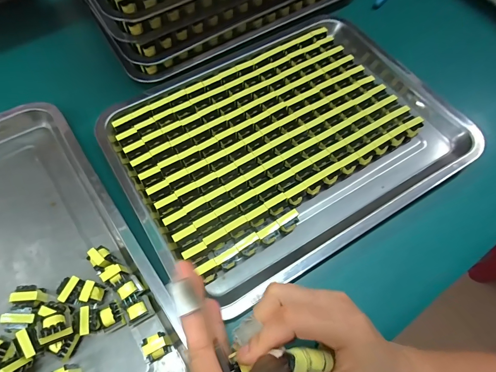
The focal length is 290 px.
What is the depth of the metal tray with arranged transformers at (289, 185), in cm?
34.8
